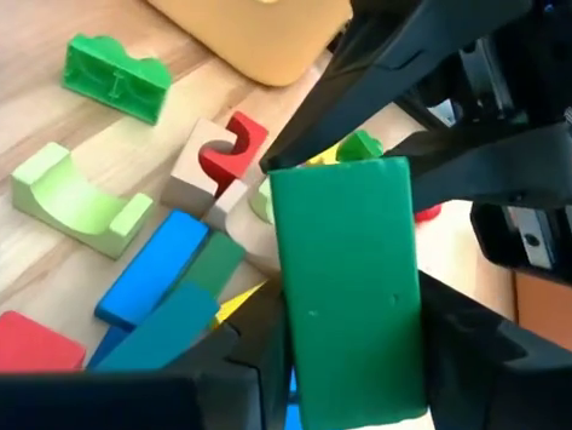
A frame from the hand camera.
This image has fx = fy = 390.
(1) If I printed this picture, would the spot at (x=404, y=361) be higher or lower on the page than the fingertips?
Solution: The spot at (x=404, y=361) is lower in the picture.
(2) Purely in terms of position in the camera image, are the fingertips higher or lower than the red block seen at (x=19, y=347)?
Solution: In the camera image, the fingertips appear higher than the red block seen at (x=19, y=347).
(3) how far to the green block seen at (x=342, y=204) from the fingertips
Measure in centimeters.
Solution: Approximately 3.4 centimeters.
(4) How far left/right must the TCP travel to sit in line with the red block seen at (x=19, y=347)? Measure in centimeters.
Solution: Something like 10.6 centimeters left.
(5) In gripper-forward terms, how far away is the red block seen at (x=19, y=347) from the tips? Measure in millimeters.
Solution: Something like 10 millimeters.
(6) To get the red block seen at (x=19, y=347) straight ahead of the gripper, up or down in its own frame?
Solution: It's down in the gripper's frame.
